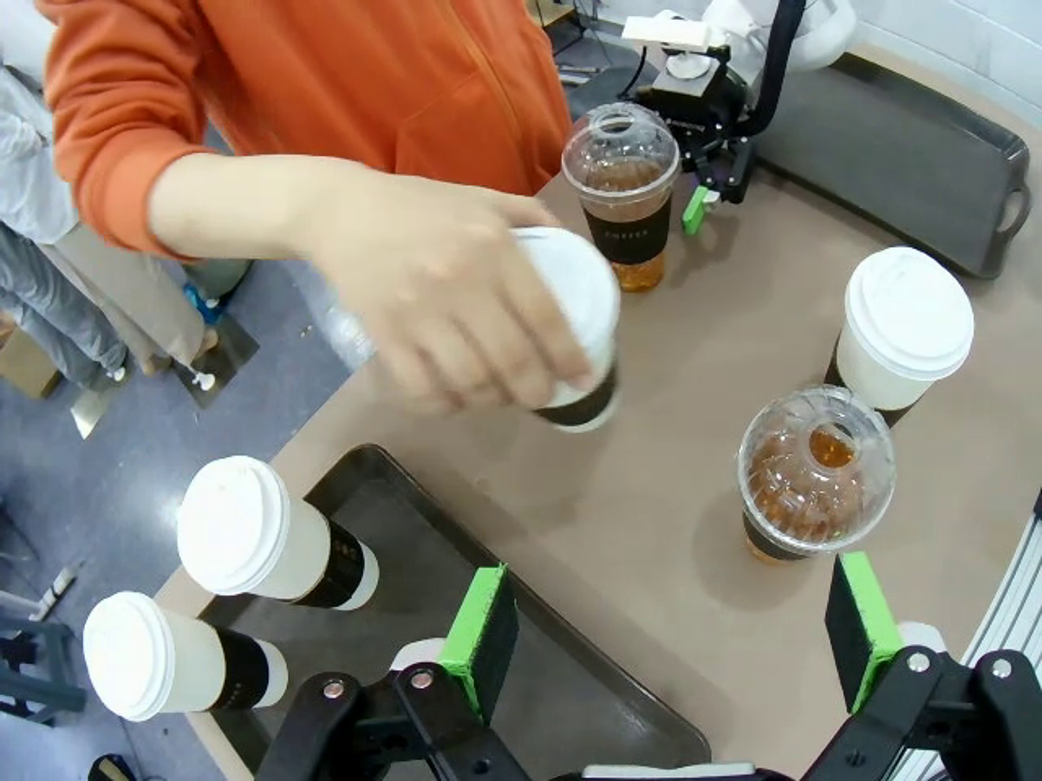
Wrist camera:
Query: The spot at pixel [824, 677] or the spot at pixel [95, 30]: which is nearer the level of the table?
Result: The one that's lower is the spot at pixel [824, 677].
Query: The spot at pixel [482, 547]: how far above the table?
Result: Relative to the table, the height of the spot at pixel [482, 547] is 2.2 cm.
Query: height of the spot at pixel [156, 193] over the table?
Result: The spot at pixel [156, 193] is 29.0 cm above the table.
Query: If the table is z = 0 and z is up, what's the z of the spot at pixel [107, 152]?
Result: The spot at pixel [107, 152] is 31.3 cm above the table.
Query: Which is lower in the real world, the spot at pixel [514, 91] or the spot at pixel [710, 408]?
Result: The one that's lower is the spot at pixel [710, 408].
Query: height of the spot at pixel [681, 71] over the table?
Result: Relative to the table, the height of the spot at pixel [681, 71] is 15.4 cm.
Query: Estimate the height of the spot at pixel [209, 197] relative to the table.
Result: The spot at pixel [209, 197] is 28.4 cm above the table.
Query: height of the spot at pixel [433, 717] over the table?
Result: Relative to the table, the height of the spot at pixel [433, 717] is 35.7 cm.
